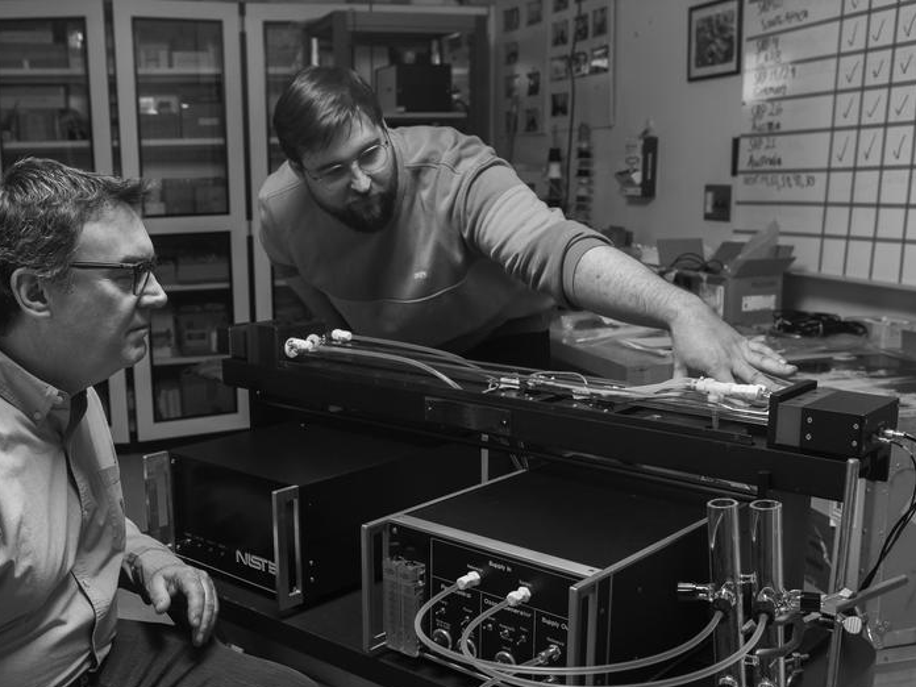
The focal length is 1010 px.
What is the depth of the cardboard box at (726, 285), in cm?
269.9
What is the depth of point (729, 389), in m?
1.134
